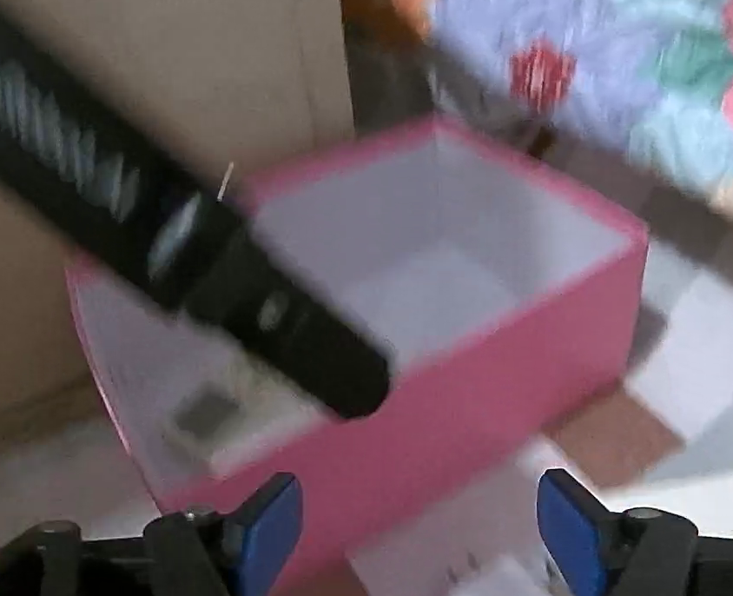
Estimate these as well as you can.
Pixel (486, 165) sits forty-two centimetres from the camera.
The distance separating pixel (379, 307) and pixel (510, 101) is roughly seventeen centimetres.
From pixel (486, 165) to pixel (69, 543) it is thirty-eight centimetres.
Measured from the camera, pixel (167, 40) is thirty-five centimetres away.
In camera coordinates, pixel (379, 307) has a depth of forty-six centimetres.
